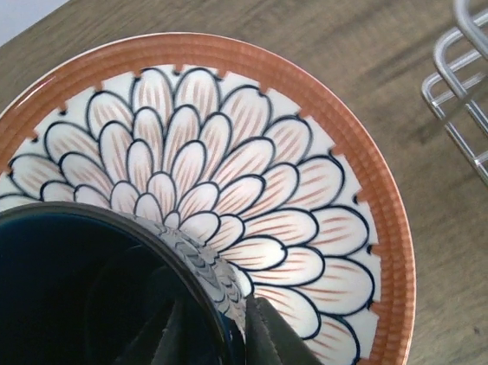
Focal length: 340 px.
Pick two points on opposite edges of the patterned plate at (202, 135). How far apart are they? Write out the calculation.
Real span ≈ 18.9 cm
Opposite edges: (2, 114), (412, 258)
Span in pixels = sqrt((412 - 2)^2 + (258 - 114)^2) = 435 px
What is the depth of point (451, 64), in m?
0.170
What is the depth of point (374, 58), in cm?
18.4
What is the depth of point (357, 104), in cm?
18.2
